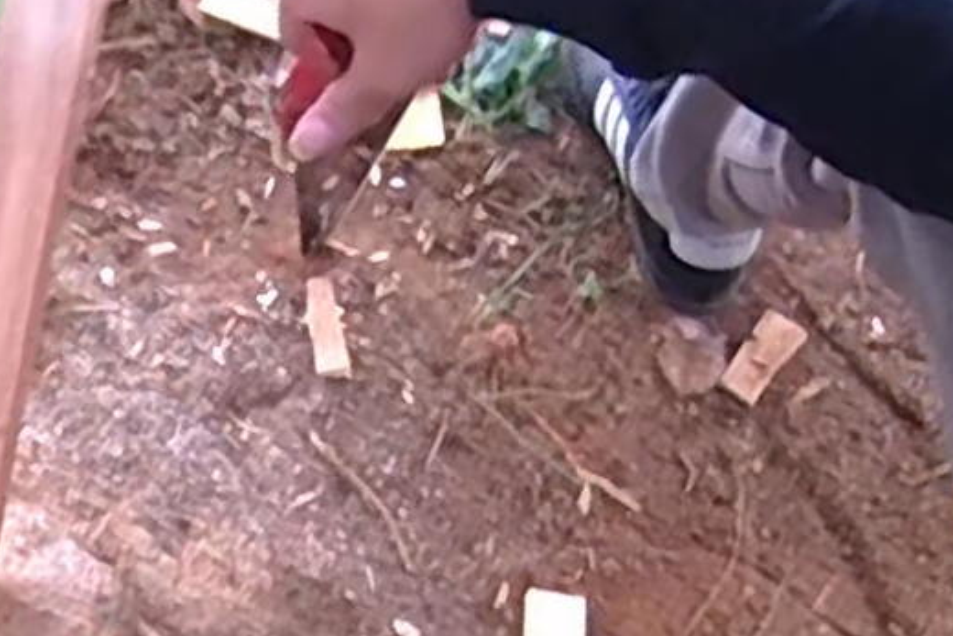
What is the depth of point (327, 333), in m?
0.823
